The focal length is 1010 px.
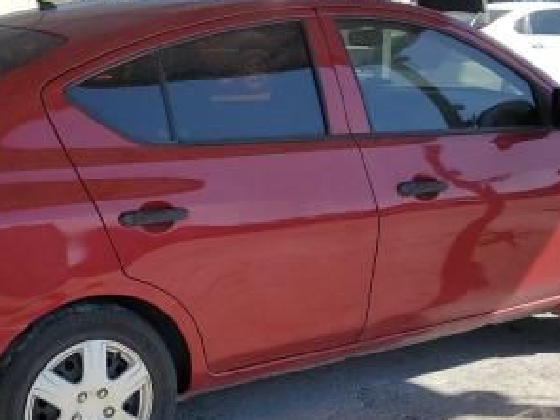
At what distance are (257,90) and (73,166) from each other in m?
0.80

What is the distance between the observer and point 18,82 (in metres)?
3.17

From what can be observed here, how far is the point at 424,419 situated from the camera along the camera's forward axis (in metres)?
4.06

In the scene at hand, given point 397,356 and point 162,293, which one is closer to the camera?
point 162,293

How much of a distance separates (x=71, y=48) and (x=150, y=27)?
30 centimetres

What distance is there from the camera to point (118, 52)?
3.33 m

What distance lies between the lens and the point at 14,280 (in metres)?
2.98

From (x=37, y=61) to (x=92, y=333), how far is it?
2.96 feet

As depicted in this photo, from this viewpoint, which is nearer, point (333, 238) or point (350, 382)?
point (333, 238)

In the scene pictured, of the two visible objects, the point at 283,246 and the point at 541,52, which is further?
the point at 541,52

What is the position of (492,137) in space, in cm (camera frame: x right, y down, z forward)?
(84, -29, 419)

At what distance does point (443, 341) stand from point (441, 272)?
3.42 feet

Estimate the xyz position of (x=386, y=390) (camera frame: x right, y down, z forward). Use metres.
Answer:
(0.45, 0.77, 4.32)

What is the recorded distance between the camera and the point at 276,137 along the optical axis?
3605 mm

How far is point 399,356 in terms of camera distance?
4751mm

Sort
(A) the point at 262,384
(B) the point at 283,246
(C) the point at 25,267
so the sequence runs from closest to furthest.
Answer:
(C) the point at 25,267, (B) the point at 283,246, (A) the point at 262,384

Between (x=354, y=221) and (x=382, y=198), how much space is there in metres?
0.16

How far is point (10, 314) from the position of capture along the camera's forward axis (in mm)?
2985

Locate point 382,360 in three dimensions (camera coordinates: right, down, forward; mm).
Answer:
(468, 693, 4693)

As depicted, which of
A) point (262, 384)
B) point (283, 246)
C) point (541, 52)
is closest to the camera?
point (283, 246)

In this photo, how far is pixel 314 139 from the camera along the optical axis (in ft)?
12.1

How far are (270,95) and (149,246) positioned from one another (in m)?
0.77

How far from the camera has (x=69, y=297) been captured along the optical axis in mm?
3087
